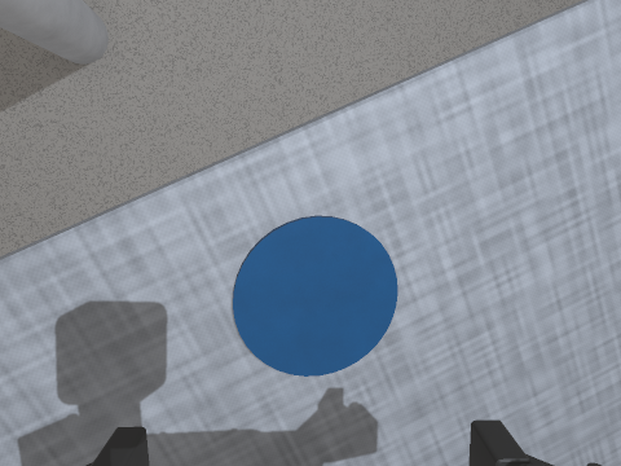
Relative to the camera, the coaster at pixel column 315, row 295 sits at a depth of twenty-four centimetres.
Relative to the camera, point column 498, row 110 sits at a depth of twenty-five centimetres.
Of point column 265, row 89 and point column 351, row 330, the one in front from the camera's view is point column 351, row 330.
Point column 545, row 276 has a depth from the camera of twenty-eight centimetres.
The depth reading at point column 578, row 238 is twenty-eight centimetres.
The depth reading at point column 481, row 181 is twenty-five centimetres.
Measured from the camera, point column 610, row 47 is twenty-five centimetres away.
